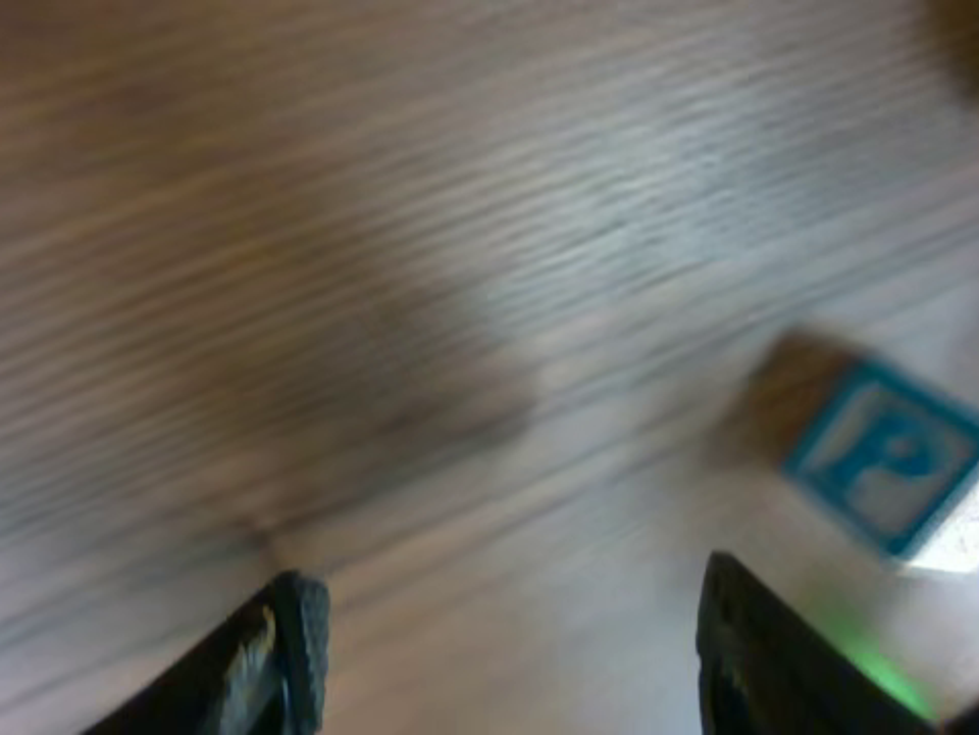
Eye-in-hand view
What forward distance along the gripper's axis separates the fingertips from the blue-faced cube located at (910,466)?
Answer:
The blue-faced cube located at (910,466) is 3.5 centimeters ahead.
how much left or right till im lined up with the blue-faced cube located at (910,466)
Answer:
8.2 centimeters right, roughly.
